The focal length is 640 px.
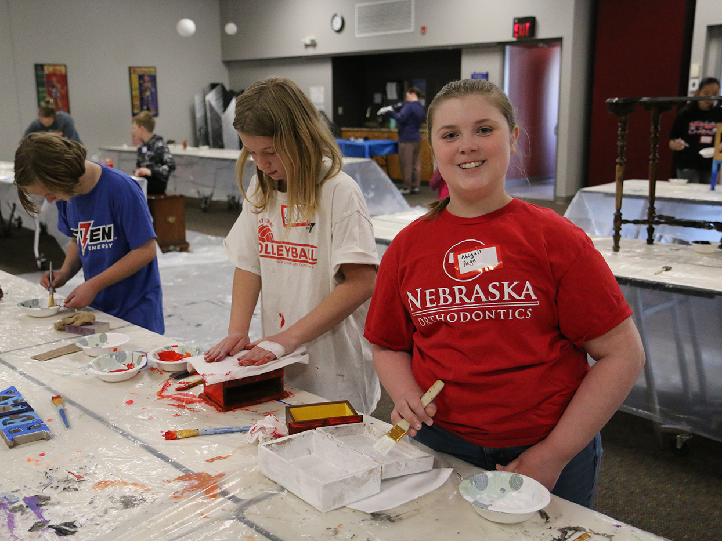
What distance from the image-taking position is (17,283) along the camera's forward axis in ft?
8.18

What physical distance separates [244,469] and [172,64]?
11092mm

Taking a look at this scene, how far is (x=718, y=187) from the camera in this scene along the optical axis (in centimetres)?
465

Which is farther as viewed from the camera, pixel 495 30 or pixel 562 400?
pixel 495 30

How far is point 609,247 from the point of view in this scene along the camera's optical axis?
3009 millimetres

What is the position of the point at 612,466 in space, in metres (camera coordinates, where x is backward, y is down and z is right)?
(-2.40, 0.72, 0.93)

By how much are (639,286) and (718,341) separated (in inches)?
12.5

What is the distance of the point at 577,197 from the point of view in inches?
183

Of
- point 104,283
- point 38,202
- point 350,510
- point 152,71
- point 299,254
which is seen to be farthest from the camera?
point 152,71

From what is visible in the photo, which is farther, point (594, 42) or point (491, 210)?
point (594, 42)

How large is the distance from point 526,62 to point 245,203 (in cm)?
801

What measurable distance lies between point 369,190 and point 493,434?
578 centimetres

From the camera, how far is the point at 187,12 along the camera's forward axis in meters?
11.1

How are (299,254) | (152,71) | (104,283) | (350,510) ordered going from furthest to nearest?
(152,71), (104,283), (299,254), (350,510)

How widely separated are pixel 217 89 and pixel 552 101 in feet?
18.9

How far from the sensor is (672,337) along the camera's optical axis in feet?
7.84

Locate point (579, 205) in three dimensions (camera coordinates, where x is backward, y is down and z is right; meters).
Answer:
(-4.64, -0.46, 1.56)

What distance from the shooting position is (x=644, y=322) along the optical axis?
246cm

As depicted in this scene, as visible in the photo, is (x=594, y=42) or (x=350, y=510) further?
(x=594, y=42)

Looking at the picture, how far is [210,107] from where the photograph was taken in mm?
11330

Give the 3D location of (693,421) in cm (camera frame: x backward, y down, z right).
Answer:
(-237, 55, 121)

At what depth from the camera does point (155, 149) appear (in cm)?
570

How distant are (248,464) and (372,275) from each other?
1.90 feet
